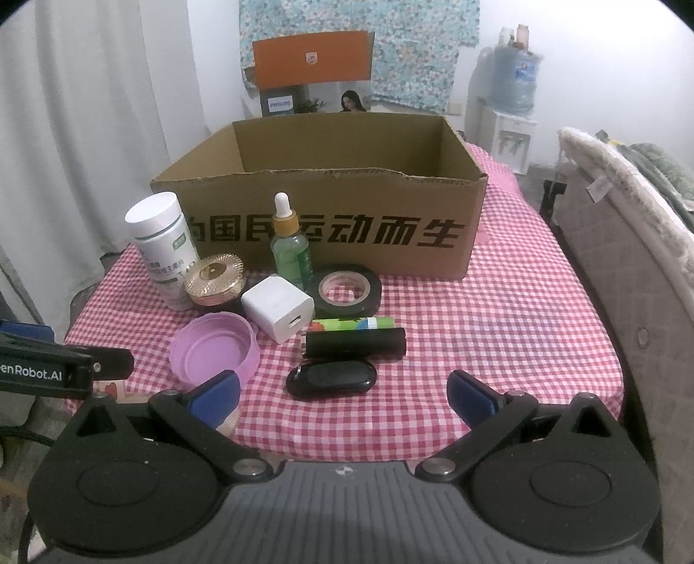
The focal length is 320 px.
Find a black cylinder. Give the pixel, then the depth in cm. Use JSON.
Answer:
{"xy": [356, 343], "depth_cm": 22.8}

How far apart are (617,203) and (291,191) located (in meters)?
0.59

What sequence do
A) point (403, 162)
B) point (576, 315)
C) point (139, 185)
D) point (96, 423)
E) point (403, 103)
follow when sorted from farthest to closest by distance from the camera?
point (403, 103), point (139, 185), point (403, 162), point (576, 315), point (96, 423)

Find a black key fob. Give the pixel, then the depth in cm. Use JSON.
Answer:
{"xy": [332, 380], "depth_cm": 21.1}

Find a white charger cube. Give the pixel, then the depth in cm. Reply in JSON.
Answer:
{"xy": [278, 310], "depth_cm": 24.1}

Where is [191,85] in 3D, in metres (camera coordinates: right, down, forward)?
(-0.672, -0.914, 1.075)

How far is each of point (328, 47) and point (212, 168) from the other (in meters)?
0.90

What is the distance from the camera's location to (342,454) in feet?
0.60

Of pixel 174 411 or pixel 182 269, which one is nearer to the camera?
pixel 174 411

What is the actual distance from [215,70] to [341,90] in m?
0.70

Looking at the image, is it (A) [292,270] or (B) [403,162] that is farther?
(B) [403,162]

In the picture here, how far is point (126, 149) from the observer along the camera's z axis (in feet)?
3.29

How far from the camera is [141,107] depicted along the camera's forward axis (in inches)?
39.73

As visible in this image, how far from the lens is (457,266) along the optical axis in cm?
28.3

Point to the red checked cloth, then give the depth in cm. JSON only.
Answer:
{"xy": [499, 330], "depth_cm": 25.0}

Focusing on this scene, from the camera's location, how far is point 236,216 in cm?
26.9

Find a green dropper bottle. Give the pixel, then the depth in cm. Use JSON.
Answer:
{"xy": [291, 247], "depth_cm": 25.6}

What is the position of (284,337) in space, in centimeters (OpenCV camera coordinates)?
(-4.8, 3.3, 25.0)

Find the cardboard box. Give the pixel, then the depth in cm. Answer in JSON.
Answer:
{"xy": [321, 217], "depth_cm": 26.3}

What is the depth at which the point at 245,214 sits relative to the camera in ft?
0.87

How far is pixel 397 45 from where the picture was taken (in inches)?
51.73

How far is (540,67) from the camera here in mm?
1186

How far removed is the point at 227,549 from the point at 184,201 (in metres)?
0.29
